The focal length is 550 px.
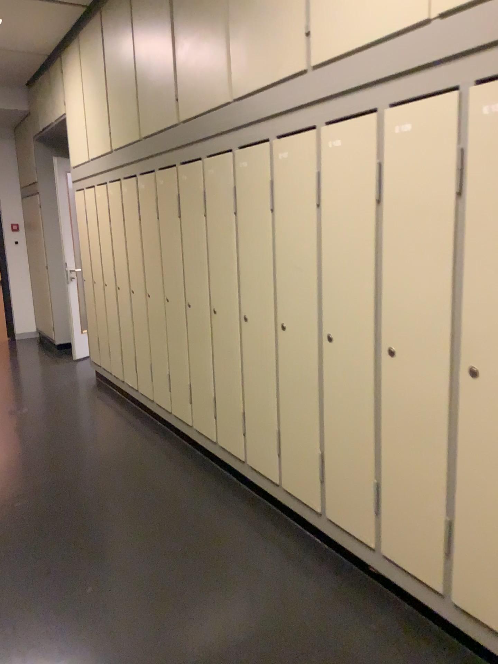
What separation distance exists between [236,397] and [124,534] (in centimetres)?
85

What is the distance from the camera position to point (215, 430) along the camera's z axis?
3.16 metres

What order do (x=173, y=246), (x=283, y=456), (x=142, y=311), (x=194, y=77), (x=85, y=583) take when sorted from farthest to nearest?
(x=142, y=311) > (x=173, y=246) > (x=194, y=77) > (x=283, y=456) > (x=85, y=583)

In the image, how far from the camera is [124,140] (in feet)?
12.4

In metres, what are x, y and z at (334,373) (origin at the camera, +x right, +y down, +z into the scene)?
(0.34, 0.19, 2.16)

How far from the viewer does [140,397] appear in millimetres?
4270

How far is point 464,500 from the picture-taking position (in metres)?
1.69

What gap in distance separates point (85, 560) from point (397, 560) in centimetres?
130

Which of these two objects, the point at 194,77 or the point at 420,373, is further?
the point at 194,77

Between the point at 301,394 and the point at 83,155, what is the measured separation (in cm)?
337

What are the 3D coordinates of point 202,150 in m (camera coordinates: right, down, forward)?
(-0.24, -0.92, 2.90)

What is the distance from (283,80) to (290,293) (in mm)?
859

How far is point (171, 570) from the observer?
2.26m

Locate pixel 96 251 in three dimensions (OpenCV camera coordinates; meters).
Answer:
(-1.35, -0.65, 4.88)

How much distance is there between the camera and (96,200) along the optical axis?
4680mm

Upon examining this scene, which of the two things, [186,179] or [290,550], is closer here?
[290,550]

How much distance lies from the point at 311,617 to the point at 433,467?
28.7 inches

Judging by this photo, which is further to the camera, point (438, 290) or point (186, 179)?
point (186, 179)

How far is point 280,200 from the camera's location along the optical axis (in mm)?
2324

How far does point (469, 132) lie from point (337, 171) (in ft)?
1.85

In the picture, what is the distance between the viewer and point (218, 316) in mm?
2941

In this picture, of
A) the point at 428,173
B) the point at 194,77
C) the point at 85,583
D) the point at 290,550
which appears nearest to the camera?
the point at 428,173

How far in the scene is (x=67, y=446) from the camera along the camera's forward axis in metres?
3.63
